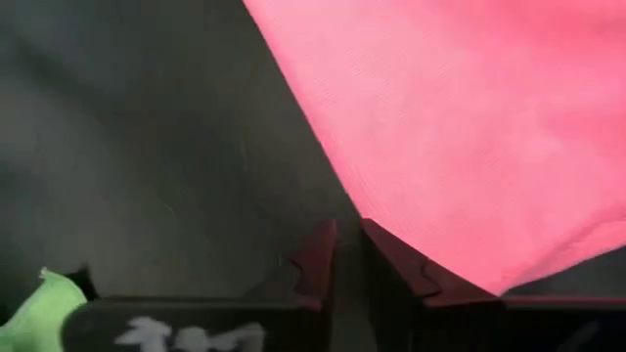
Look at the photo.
Operator: i need the depth for the spot at pixel [235, 251]
Answer in a sentence.
Robot: The spot at pixel [235, 251] appears at a camera distance of 16.3 cm.
Operator: Say whether the spot at pixel [385, 270] sits closer to the lens than the spot at pixel [273, 44] does.
Robot: yes
Operator: Now determine: the spot at pixel [493, 106] or the spot at pixel [262, 88], which is farther from the camera? Answer in a sentence.
Robot: As for the spot at pixel [493, 106] and the spot at pixel [262, 88], the farther away is the spot at pixel [262, 88].
